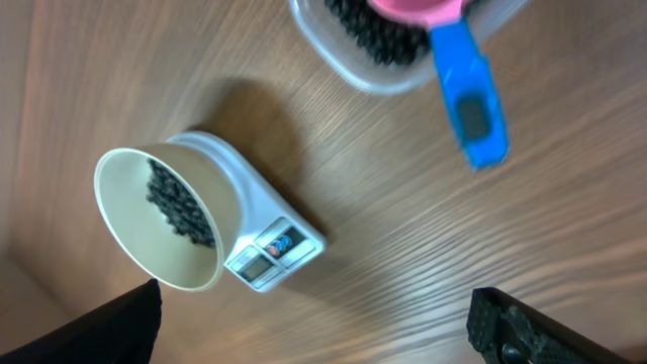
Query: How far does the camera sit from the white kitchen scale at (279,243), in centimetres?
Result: Depth: 39.0 cm.
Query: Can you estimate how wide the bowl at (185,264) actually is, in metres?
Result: 0.151 m or so.
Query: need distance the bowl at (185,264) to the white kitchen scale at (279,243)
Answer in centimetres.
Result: Roughly 11.6 cm.
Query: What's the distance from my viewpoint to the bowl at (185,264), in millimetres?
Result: 392 mm.
